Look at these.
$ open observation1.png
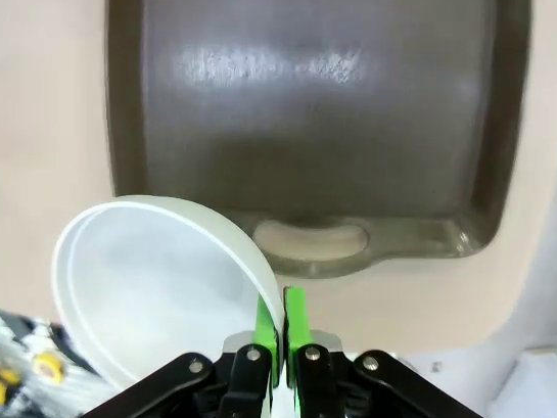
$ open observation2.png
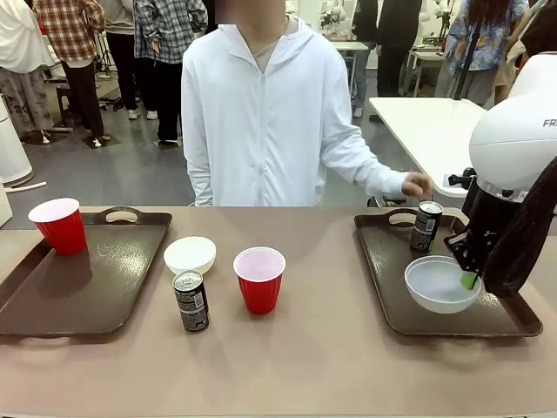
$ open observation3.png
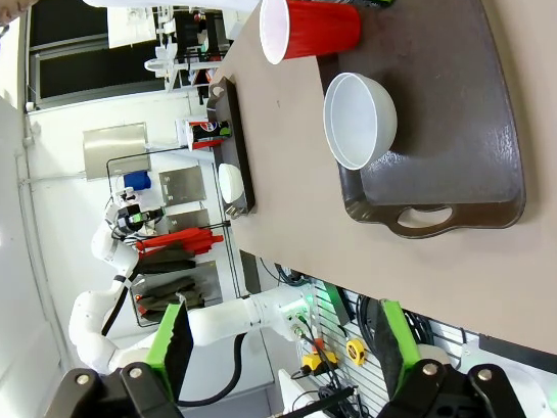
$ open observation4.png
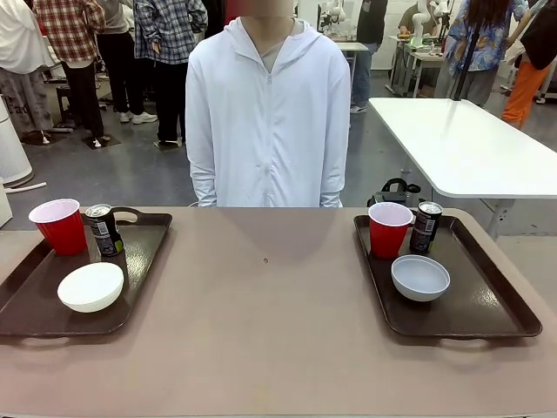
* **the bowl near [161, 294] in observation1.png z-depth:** 0.171 m.
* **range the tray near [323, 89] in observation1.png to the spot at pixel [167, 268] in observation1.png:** 0.154 m.
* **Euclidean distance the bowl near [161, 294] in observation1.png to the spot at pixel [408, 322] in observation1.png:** 0.239 m.
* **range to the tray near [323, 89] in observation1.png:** 0.240 m.
